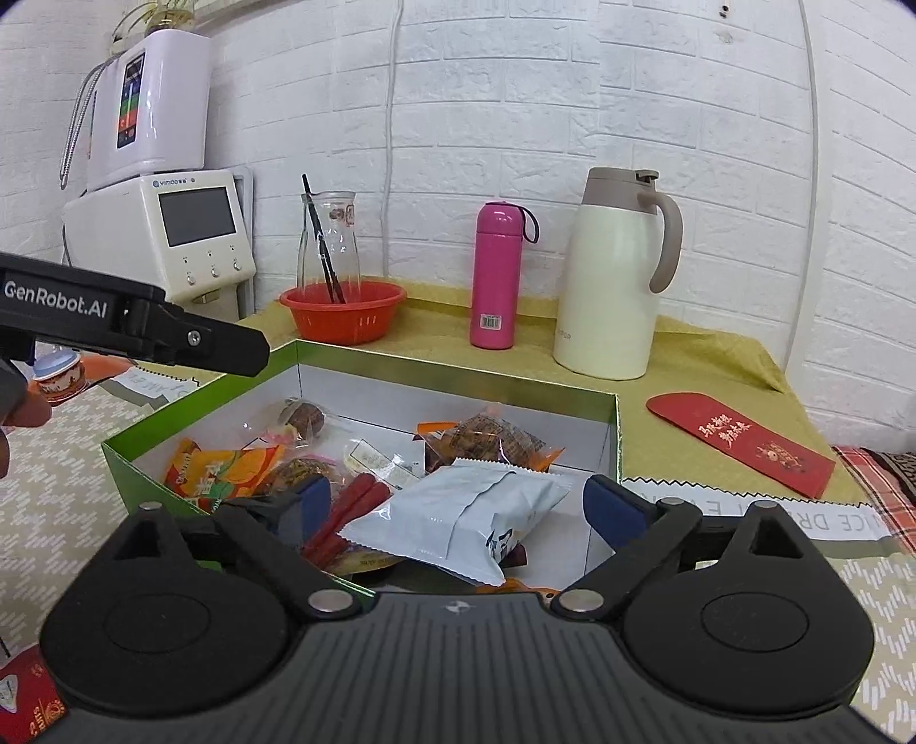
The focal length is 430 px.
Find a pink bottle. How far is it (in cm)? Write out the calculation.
Pixel: (496, 274)
Edge pixels: (496, 350), (510, 203)
Apparent span = √((510 - 496)² + (350 - 203)²) = 148 px
Actual span ≈ 20.1 cm
Depth = focal length × actual span / apparent span = 430 × 20.1 / 148 = 58.4 cm
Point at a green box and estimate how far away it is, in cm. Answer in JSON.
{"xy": [458, 375], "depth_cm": 32.4}
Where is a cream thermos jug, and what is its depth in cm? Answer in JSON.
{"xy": [616, 274], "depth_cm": 46.8}
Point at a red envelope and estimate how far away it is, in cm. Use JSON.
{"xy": [738, 440], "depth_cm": 36.0}
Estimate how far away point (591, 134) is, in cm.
51.7
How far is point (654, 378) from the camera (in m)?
0.516
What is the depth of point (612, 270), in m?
0.469
